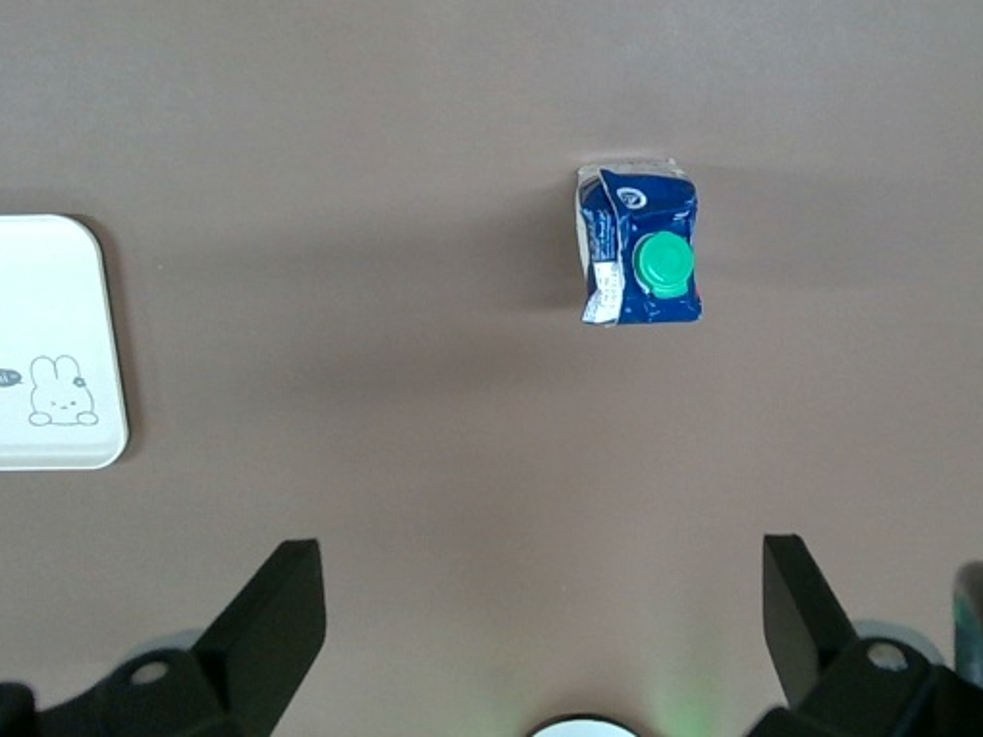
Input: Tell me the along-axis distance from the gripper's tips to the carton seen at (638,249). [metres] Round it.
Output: About 0.24 m along the axis.
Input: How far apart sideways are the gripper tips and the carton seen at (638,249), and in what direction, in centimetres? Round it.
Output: About 4 cm to the right, I think.
